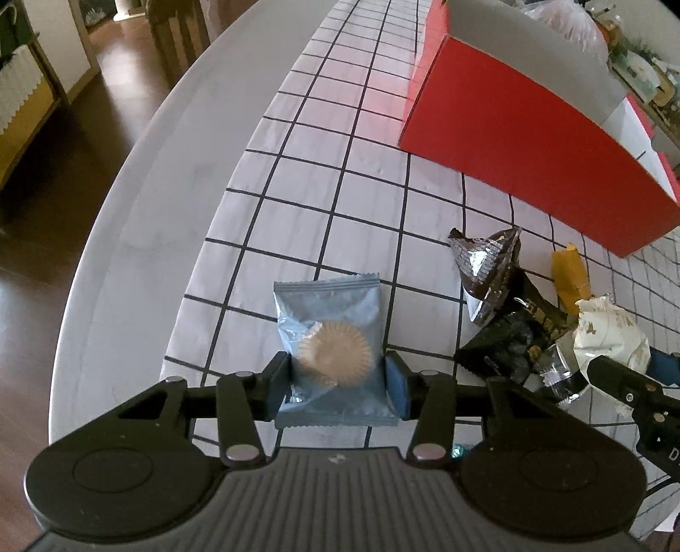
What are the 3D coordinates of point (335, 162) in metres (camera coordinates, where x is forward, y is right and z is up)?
(0.217, -0.001, 0.086)

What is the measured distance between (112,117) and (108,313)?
1.660m

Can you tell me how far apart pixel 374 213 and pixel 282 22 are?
0.307 metres

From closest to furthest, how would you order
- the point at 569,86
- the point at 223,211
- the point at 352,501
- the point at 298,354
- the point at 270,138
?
1. the point at 352,501
2. the point at 298,354
3. the point at 223,211
4. the point at 270,138
5. the point at 569,86

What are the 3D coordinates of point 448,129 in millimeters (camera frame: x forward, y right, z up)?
(195, 78, 108)

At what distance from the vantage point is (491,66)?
0.136 meters

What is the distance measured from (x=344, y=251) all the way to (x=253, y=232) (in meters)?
0.058

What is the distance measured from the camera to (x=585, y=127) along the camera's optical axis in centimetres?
14.0

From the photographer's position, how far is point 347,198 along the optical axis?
20.8 centimetres

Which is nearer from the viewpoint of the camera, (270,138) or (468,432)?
(468,432)

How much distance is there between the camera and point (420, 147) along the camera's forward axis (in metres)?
0.221

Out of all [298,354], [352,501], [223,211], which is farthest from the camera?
[223,211]

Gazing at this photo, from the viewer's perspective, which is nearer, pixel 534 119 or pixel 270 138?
pixel 534 119

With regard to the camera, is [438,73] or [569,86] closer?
[438,73]

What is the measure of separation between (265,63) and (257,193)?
0.550 feet

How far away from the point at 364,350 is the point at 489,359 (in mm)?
80

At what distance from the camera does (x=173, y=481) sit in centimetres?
4.6

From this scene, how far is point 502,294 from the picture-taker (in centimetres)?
17.3

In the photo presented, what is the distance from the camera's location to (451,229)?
20.8 centimetres

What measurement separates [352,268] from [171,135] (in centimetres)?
18.0

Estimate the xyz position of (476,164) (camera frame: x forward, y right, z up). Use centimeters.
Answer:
(21.7, 10.7, 9.2)

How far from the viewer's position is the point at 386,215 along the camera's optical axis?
207mm

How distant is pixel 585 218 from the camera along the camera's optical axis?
217 mm
